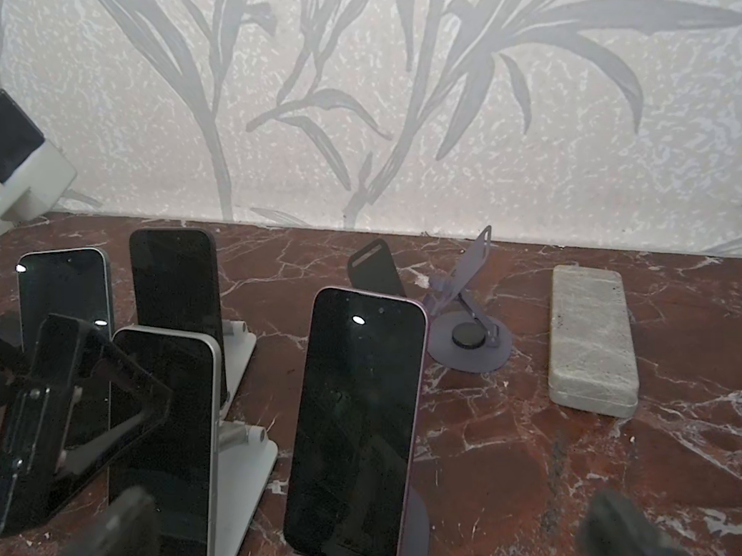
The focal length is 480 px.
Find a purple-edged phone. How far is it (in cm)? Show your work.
Location: (369, 332)
Opposite edges: (296, 427), (412, 443)
Apparent size = sqrt((412 - 296)^2 + (443 - 427)^2) = 117 px
Real size ≈ 6.9 cm
Distance = focal length * real size / apparent size = 480 * 6.9 / 117 = 28.3 cm
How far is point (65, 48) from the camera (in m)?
0.717
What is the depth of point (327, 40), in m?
0.621
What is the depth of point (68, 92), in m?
0.750
